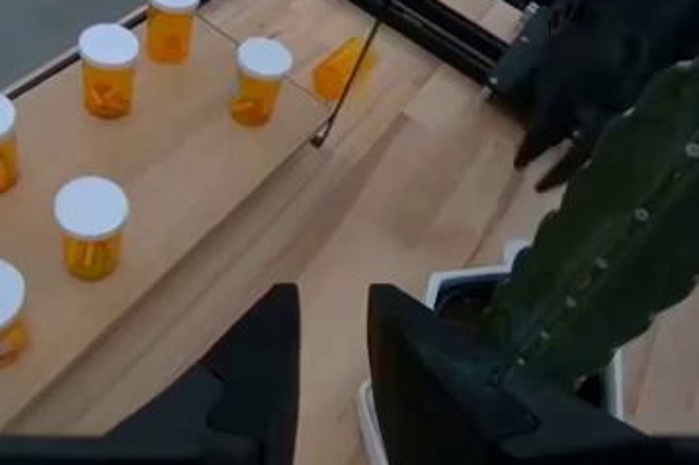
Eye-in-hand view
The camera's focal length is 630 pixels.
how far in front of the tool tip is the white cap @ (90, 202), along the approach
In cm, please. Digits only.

27.9

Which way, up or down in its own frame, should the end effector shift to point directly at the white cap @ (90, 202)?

down

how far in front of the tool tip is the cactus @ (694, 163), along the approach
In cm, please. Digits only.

12.5

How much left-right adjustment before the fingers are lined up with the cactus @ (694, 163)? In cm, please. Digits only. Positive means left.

-14.0

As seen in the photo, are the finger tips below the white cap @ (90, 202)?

yes

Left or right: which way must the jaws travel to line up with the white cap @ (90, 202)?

left

